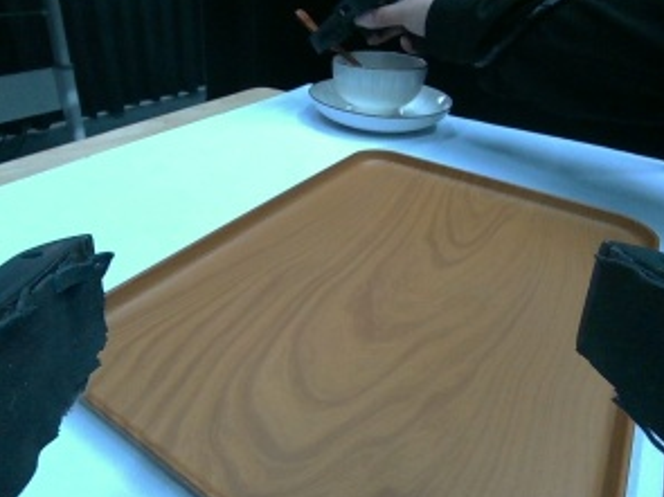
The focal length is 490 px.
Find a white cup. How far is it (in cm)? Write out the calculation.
Location: (377, 86)
Edges: (334, 83), (422, 83)
Span in the image = 422 - 334 = 88 px
Real span: about 10.5 cm
Depth = focal length * real span / span in the image = 490 * 10.5 / 88 = 58.5 cm
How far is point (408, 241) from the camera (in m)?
0.372
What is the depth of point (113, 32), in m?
2.306
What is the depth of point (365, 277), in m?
0.330
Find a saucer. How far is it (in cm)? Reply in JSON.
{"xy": [419, 115], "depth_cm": 58.4}
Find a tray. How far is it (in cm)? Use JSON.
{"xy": [345, 367], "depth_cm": 26.0}
